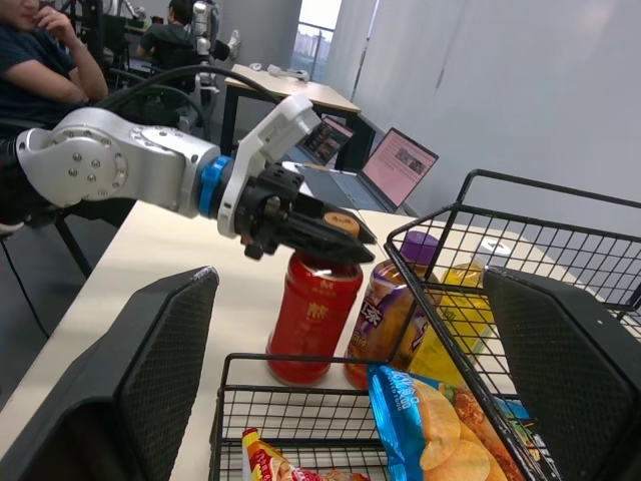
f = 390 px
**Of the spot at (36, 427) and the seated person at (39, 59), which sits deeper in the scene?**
seated person at (39, 59)

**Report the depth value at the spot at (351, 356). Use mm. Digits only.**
374

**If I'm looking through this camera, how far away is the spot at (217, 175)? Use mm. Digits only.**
286

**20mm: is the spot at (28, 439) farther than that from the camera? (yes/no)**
Yes

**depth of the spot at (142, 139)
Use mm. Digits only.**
278

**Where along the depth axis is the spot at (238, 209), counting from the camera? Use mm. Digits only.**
279

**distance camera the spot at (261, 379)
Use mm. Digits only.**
342

